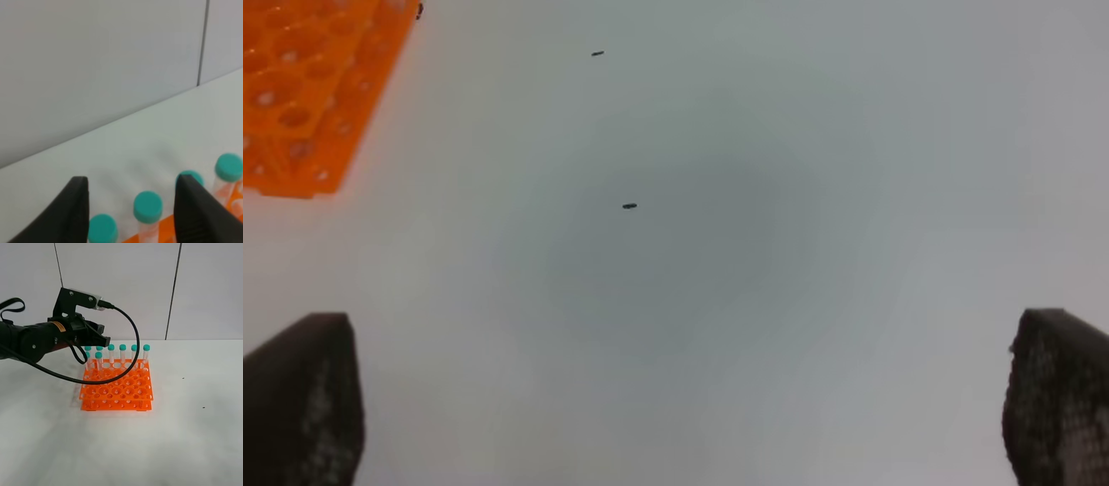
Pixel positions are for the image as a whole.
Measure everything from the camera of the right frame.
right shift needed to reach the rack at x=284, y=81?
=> no
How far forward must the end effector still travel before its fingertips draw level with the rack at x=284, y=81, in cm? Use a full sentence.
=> The forward offset of the rack at x=284, y=81 from the gripper's fingertips along the tool axis is 33.7 cm.
